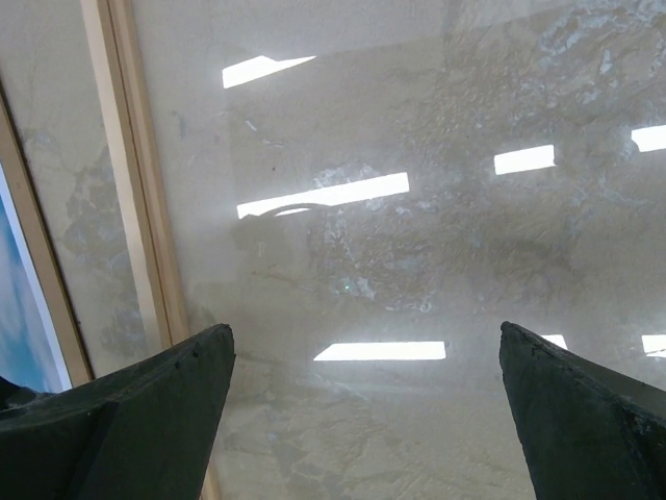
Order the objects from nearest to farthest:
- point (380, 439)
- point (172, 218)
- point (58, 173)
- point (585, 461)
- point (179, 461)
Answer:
1. point (585, 461)
2. point (179, 461)
3. point (380, 439)
4. point (172, 218)
5. point (58, 173)

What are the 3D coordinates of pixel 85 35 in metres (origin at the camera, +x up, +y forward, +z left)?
(0.143, 0.317, 0.165)

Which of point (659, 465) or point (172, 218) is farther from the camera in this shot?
point (172, 218)

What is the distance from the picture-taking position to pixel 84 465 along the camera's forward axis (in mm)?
74

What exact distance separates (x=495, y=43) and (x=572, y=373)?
0.527 ft

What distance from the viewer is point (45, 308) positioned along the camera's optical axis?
39.3cm

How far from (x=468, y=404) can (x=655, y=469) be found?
0.181 m

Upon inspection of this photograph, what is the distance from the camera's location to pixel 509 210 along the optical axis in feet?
0.682

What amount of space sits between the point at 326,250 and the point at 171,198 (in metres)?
0.119

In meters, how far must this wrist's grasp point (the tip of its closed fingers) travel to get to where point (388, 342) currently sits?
0.108

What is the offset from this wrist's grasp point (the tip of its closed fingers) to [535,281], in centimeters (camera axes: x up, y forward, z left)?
(1.3, 6.0, -8.6)

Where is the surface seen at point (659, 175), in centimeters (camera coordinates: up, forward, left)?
(3.1, 17.6, -13.6)

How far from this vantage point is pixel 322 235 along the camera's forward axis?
0.259 metres

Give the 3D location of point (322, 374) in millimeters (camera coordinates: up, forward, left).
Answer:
(-76, 277, 6)

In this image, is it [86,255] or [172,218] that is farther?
[86,255]

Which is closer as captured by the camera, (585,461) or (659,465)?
(659,465)

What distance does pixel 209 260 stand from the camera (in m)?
0.302

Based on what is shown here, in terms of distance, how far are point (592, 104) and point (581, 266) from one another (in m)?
0.071

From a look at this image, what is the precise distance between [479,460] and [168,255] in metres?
0.234

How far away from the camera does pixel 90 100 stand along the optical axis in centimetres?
32.7

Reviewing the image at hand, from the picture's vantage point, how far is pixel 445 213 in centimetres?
22.2

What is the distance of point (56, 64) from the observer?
33.5cm

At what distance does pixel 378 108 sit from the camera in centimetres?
22.9

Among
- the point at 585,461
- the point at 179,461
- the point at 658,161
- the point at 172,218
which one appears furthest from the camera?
the point at 172,218

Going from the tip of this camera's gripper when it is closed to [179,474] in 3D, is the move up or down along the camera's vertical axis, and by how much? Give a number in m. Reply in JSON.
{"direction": "down", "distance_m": 0.025}

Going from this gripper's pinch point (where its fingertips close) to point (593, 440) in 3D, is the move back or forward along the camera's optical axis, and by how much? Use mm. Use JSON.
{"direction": "back", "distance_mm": 66}

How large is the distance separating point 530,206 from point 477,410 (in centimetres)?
11.1
